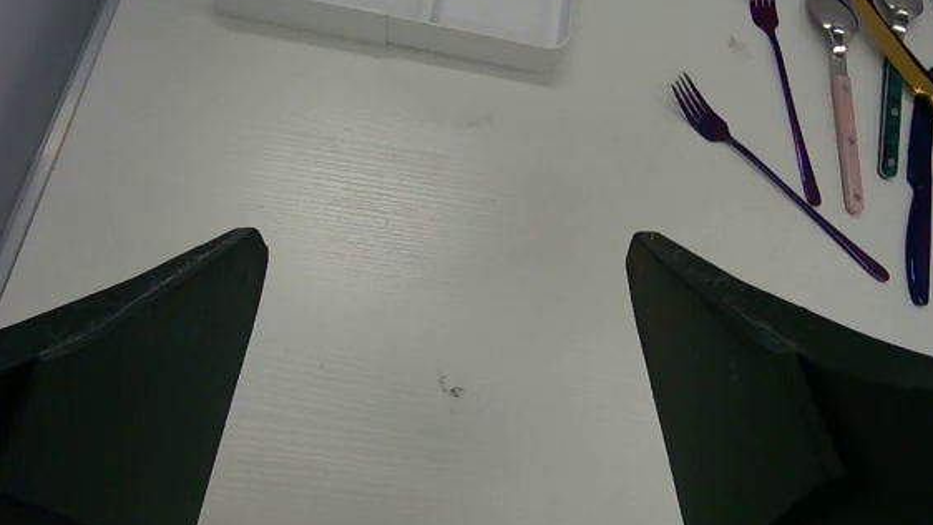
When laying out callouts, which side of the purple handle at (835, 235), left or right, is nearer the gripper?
left
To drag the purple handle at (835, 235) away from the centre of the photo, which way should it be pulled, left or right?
right
